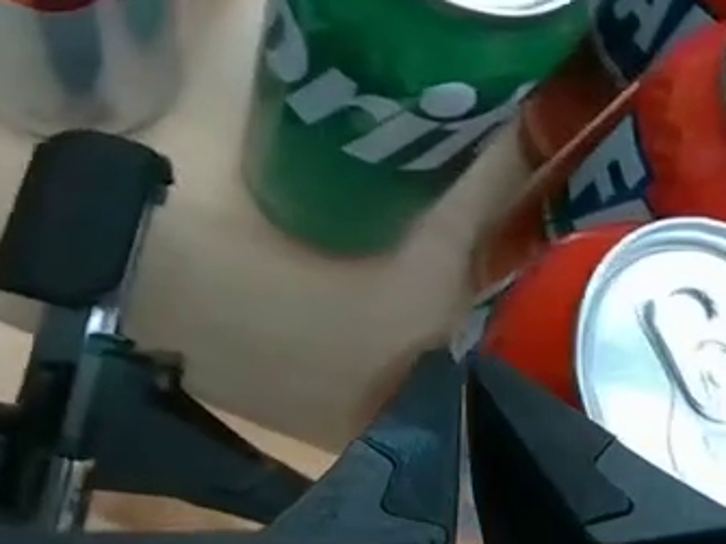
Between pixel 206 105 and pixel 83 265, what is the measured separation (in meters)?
0.096

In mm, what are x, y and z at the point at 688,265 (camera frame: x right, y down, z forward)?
(56, -1, 117)

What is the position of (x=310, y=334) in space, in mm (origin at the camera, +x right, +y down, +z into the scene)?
(-16, 19, 220)

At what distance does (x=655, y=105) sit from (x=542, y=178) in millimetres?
54

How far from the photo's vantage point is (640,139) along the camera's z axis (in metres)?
0.146

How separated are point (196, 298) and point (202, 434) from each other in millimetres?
57

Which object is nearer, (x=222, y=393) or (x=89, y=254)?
(x=89, y=254)

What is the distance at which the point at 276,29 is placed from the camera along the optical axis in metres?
0.149

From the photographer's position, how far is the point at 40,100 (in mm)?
192

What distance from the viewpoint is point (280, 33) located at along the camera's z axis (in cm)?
14.8

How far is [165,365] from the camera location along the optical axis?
0.174m

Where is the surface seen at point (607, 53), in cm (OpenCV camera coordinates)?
(7.2, -6.5, 20.2)

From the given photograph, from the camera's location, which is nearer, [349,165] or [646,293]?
[646,293]

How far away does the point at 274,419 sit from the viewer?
8.29 inches

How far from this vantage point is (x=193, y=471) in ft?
0.545

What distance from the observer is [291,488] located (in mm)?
175

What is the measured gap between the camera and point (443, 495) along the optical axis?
0.209 feet

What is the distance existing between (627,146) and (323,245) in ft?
0.331

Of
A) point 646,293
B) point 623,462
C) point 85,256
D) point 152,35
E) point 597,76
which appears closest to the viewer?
point 623,462

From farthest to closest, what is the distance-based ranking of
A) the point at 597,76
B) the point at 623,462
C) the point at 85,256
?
the point at 597,76 > the point at 85,256 > the point at 623,462

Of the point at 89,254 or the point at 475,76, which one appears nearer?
the point at 475,76

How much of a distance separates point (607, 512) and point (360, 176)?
11.9cm
